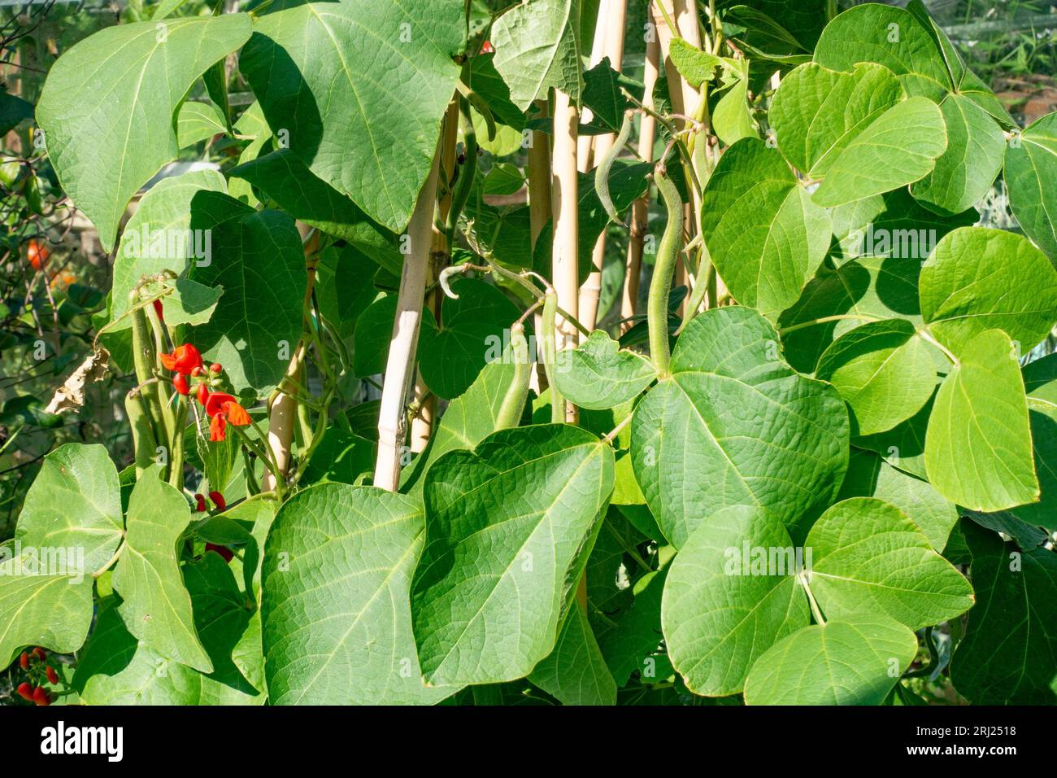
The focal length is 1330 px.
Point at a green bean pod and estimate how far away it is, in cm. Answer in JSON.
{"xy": [665, 273], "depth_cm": 72.4}
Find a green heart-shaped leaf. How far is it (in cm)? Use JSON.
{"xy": [506, 549], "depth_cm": 69.5}
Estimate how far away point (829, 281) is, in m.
0.767
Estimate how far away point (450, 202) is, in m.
0.872
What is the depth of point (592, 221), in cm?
85.4
